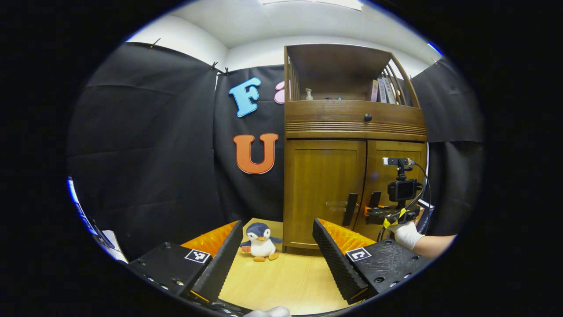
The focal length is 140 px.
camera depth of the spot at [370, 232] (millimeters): 425
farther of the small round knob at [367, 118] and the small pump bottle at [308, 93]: small pump bottle
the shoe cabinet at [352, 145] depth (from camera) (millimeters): 415
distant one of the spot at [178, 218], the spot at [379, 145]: spot at [178, 218]
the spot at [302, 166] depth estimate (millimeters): 473
